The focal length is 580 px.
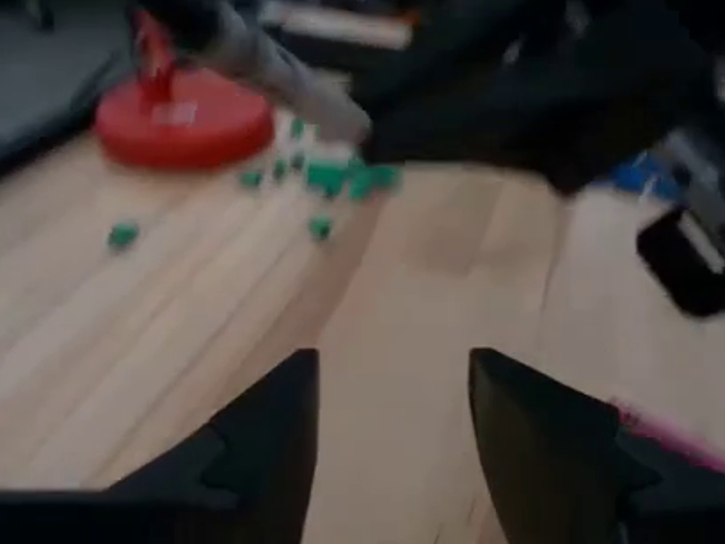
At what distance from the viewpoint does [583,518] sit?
0.07 meters

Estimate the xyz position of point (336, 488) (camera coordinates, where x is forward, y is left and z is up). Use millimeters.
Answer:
(248, 11, -94)

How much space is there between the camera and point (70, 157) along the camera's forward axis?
0.45 m

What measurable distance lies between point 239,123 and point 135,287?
174 mm

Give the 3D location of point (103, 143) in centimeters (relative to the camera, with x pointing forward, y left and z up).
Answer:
(44.8, 20.4, 10.1)

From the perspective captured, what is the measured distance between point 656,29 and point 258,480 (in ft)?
0.48

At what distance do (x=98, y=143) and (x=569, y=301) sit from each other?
1.261 ft

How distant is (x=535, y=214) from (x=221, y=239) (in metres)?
0.23

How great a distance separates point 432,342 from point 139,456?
159mm

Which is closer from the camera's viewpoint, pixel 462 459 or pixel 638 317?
pixel 462 459

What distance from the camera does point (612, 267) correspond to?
381 millimetres

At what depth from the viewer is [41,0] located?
3049 millimetres

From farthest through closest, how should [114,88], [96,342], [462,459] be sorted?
1. [114,88]
2. [96,342]
3. [462,459]

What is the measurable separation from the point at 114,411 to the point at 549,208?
1.063 feet

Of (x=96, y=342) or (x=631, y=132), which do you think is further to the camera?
(x=96, y=342)

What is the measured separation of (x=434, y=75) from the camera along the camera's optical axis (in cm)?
14.6

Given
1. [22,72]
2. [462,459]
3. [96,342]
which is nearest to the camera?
[462,459]

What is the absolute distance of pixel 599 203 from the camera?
1.450 ft

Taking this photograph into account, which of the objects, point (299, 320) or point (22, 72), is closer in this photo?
point (299, 320)

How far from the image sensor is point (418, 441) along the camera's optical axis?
0.883 feet

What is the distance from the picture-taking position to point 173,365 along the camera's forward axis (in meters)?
0.29

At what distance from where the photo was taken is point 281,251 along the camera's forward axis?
0.37 metres

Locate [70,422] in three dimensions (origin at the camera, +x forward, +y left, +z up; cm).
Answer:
(26.5, 13.7, -7.0)
